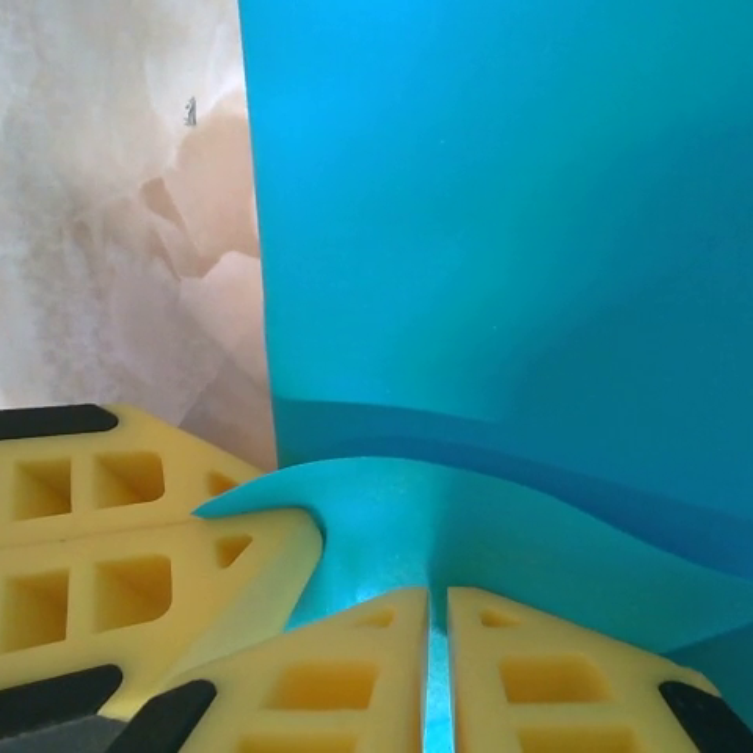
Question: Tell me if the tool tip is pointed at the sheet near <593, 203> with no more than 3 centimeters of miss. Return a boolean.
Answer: False

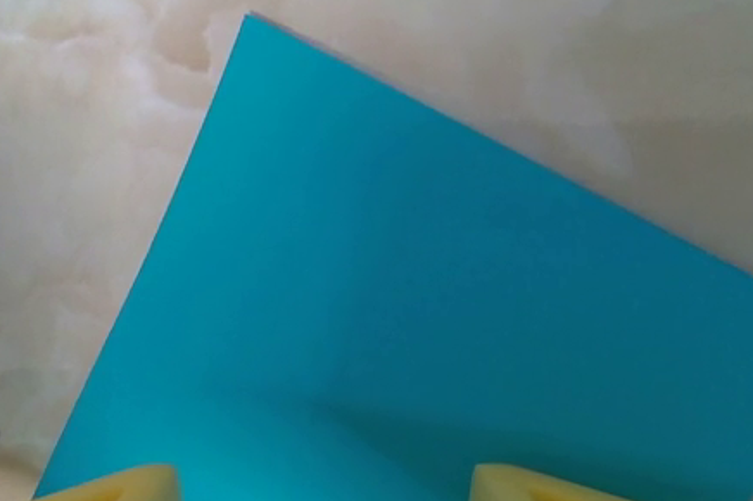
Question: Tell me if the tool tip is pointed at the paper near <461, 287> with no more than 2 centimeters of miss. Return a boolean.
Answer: False

